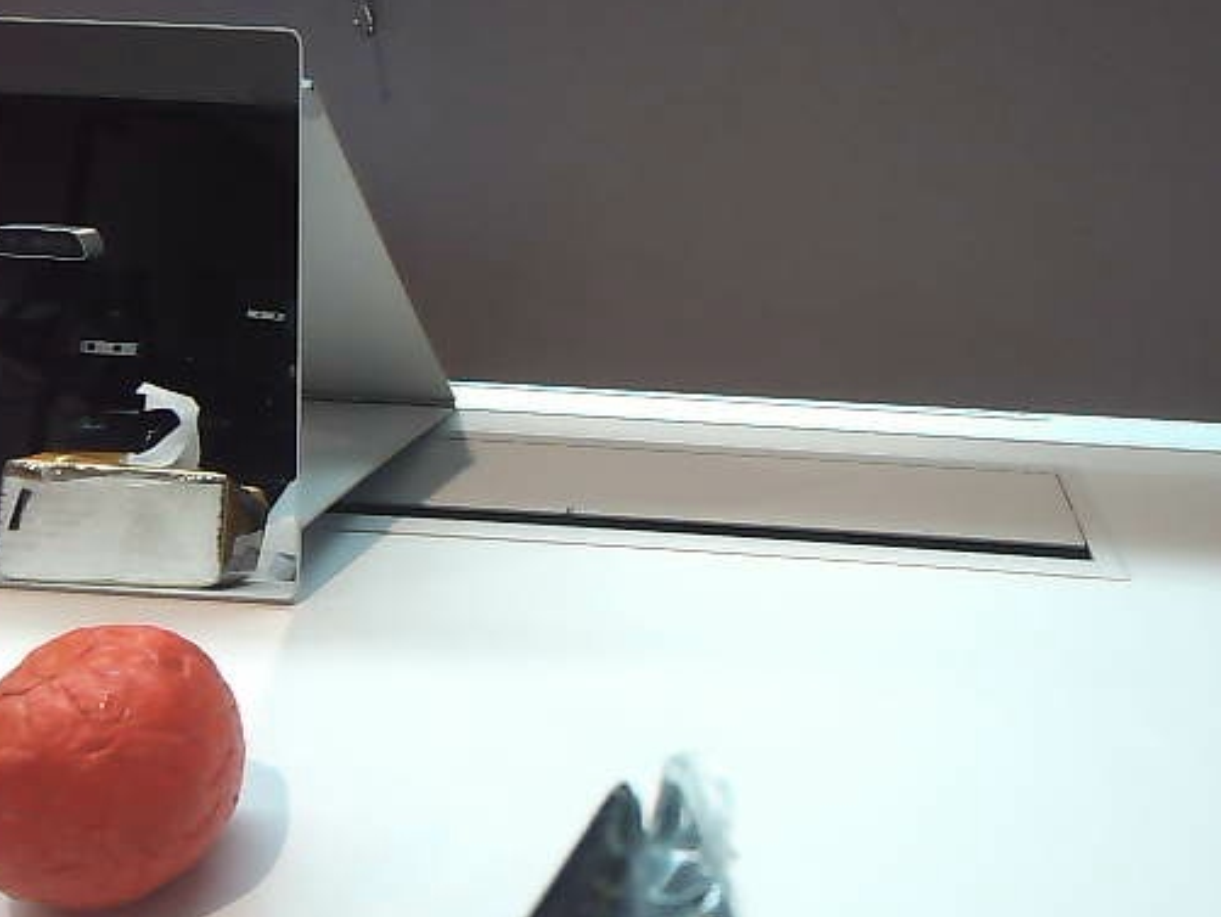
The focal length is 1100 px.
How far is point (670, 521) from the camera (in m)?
0.539
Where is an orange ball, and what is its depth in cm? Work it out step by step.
Position in the image: (105, 747)
Endpoints: (104, 626), (104, 906)
Size in pixels = 906 - 626 = 280 px
Actual size: about 7.3 cm
Distance = focal length * actual size / size in pixels = 1100 * 7.3 / 280 = 28.7 cm
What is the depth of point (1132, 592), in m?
0.492
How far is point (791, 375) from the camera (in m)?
0.640
